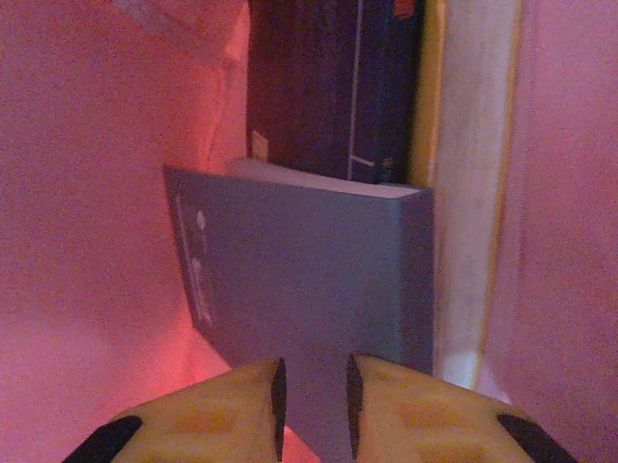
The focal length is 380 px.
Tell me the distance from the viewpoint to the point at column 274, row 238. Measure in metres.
About 0.126 metres from the camera.
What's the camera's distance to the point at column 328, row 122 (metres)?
Looks like 0.115 metres.
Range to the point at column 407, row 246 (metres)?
Looks like 0.088 metres.
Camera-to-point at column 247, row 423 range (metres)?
About 0.060 metres from the camera.
